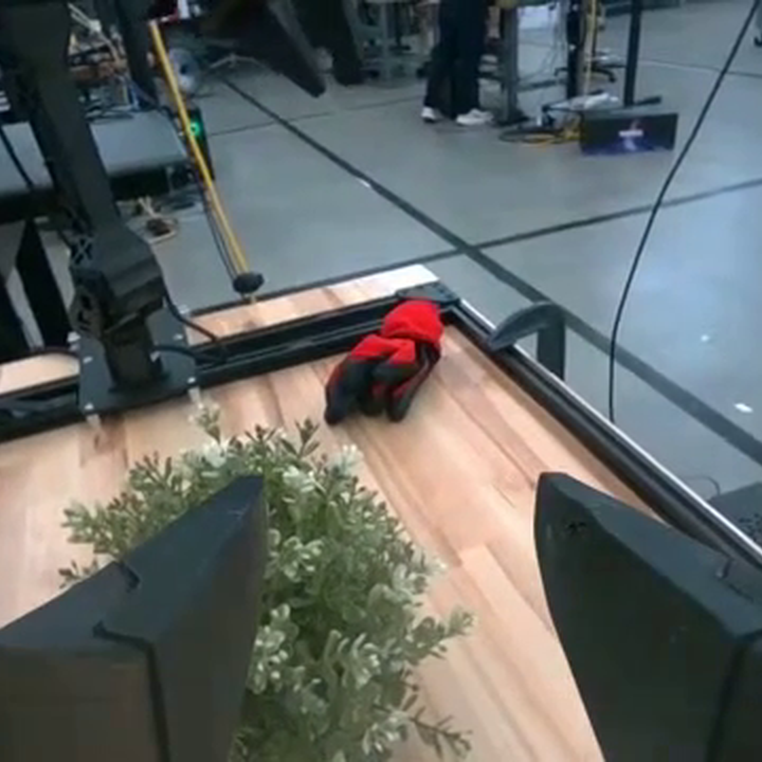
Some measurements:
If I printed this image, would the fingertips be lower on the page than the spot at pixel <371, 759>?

No.

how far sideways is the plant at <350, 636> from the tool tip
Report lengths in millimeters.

Left by 7 millimeters.

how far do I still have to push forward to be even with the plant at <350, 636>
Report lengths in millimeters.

Approx. 124 millimeters.

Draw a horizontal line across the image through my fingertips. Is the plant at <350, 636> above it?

No.

